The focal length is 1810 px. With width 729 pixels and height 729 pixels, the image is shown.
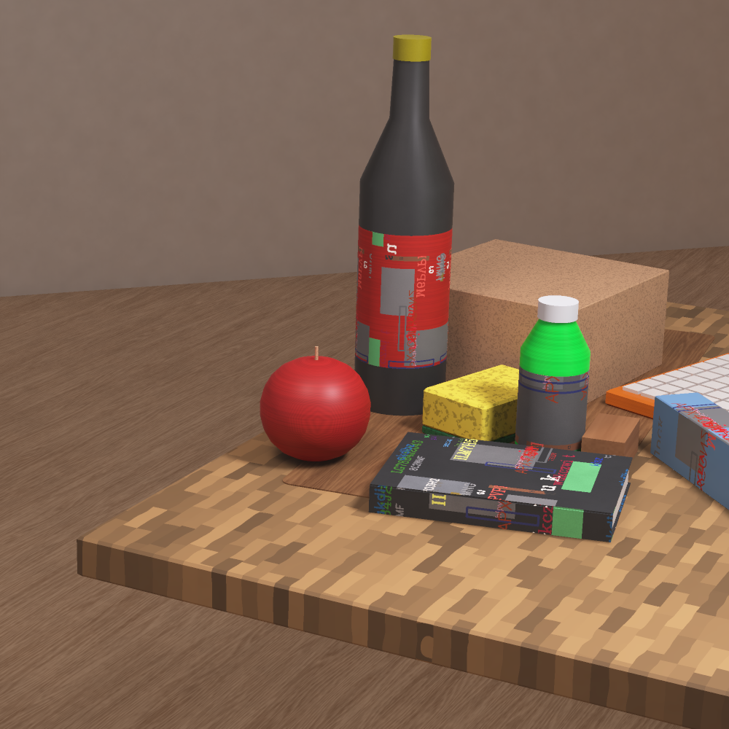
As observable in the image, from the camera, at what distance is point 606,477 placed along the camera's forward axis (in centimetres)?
129.4

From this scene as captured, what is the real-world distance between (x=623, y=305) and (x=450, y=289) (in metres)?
0.149

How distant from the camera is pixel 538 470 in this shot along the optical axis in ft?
4.279

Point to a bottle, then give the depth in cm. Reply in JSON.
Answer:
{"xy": [404, 246], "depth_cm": 143.4}

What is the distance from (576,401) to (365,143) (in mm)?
3700

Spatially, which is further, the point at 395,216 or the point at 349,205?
the point at 349,205

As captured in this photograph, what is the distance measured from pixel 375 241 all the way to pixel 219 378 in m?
2.708

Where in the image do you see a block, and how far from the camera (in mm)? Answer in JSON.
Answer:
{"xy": [612, 435], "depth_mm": 1364}

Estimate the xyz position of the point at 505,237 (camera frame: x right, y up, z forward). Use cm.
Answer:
(40.7, 36.7, 524.0)

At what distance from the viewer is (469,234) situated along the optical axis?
204.46 inches

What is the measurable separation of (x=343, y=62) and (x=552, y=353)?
144.06 inches

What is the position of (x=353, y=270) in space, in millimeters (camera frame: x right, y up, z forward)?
(-32, 265, 5090)

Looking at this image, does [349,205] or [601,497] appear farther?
[349,205]

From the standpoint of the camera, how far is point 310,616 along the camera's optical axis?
1149 millimetres

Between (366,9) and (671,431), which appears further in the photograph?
(366,9)

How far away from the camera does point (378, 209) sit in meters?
1.433

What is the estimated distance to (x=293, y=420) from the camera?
133.0 centimetres

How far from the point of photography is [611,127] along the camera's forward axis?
5.265m

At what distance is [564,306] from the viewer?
52.62 inches
